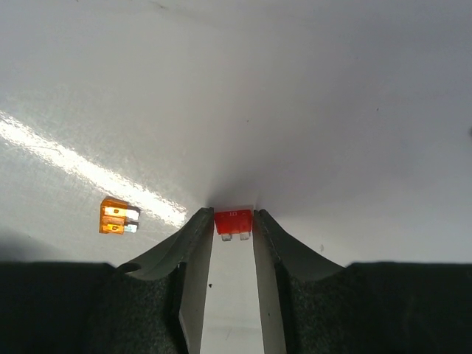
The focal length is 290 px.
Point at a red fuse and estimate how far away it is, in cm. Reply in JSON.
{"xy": [237, 221], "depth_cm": 15.1}
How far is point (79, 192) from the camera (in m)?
0.144
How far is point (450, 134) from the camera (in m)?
0.134
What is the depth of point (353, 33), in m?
0.113
